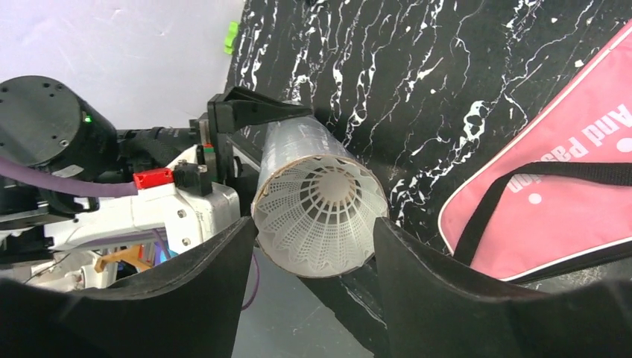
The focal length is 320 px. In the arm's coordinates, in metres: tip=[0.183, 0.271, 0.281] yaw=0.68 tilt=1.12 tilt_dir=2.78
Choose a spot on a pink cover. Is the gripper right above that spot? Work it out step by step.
Pink cover: at (563, 216)
Spot straight below the gripper: (489, 208)
Error right in the image: about 0.057 m
Error up in the image: about -0.005 m
Image right, in the arm's axes = (cos(yaw), sin(yaw)) = (cos(0.68), sin(0.68)) = (0.778, 0.629)
Image up, in the arm's axes = (-sin(yaw), cos(yaw)) = (-0.629, 0.778)
Move = error right * image right + error up * image up = 0.057 * (0.778, 0.629) + (-0.005) * (-0.629, 0.778) = (0.047, 0.032) m
Goal = tip + move = (0.183, 0.271) + (0.047, 0.032) = (0.230, 0.303) m
Distance to move = sqrt(0.047^2 + 0.032^2) = 0.057 m
Lined up (within 0.02 m)? 0.057 >= 0.02, so no
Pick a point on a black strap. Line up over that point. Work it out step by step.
Black strap: at (604, 173)
Spot straight below the gripper: (489, 208)
Error right in the image: about 0.085 m
Error up in the image: about 0.033 m
Image right, in the arm's axes = (cos(yaw), sin(yaw)) = (cos(0.68), sin(0.68)) = (0.778, 0.629)
Image up, in the arm's axes = (-sin(yaw), cos(yaw)) = (-0.629, 0.778)
Move = error right * image right + error up * image up = 0.085 * (0.778, 0.629) + 0.033 * (-0.629, 0.778) = (0.045, 0.079) m
Goal = tip + move = (0.183, 0.271) + (0.045, 0.079) = (0.228, 0.350) m
Distance to move = sqrt(0.045^2 + 0.079^2) = 0.091 m
Lined up to begin with (within 0.02 m)? 0.091 >= 0.02, so no
